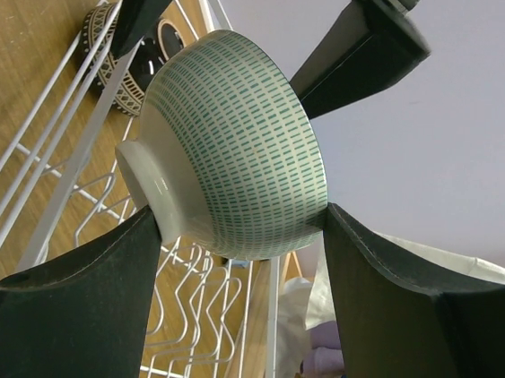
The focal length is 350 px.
The estimated depth of the bowl @ [238, 146] from the camera is 12.5 cm.
The estimated width of the bowl @ [238, 146] is 6.8 cm.
